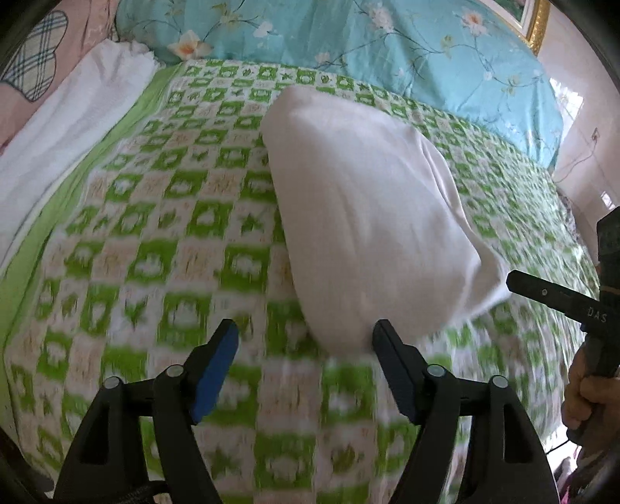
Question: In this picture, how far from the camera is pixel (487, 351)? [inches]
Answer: roughly 7.1 inches

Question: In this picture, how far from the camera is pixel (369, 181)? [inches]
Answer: roughly 6.9 inches

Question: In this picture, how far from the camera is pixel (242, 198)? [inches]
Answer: roughly 8.9 inches

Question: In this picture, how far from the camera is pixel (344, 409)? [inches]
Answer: roughly 5.4 inches

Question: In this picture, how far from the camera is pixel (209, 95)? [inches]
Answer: roughly 12.8 inches

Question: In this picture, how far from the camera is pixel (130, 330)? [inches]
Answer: roughly 5.4 inches

